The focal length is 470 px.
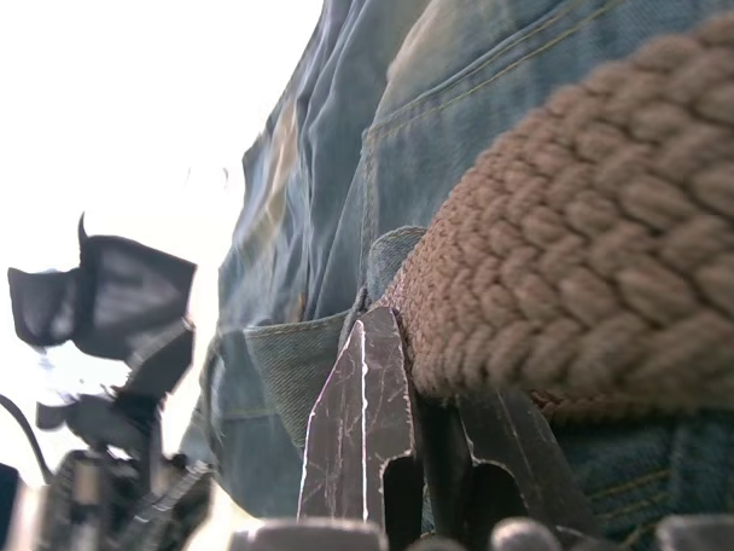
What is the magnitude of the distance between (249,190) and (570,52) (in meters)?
0.501

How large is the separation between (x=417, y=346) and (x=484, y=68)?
0.122m

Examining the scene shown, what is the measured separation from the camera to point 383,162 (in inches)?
8.64

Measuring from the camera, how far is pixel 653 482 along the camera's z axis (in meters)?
0.083

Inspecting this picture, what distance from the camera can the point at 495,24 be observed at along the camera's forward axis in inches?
5.99

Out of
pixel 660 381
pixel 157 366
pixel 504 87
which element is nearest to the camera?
pixel 660 381

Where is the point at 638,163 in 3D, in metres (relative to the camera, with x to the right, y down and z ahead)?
(0.029, -0.012, 0.050)

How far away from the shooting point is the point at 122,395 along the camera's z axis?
26.3 centimetres

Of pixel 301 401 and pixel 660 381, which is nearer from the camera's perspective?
pixel 660 381

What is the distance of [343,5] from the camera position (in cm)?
34.2

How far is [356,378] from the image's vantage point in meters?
0.067

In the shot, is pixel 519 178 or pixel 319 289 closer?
pixel 519 178

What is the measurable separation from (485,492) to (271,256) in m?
0.325

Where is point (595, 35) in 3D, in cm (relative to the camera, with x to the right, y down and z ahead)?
(5.8, -6.0, 11.6)

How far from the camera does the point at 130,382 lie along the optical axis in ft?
0.873

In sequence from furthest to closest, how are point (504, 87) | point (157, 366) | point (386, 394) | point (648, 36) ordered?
point (157, 366) > point (504, 87) > point (648, 36) > point (386, 394)

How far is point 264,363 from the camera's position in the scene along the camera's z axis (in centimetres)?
18.2

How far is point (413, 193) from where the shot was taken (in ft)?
0.621

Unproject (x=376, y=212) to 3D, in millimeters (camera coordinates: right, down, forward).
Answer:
(4, -29, 217)

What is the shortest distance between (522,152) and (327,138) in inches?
9.80

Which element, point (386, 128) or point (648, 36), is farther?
point (386, 128)

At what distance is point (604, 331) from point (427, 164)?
145 millimetres
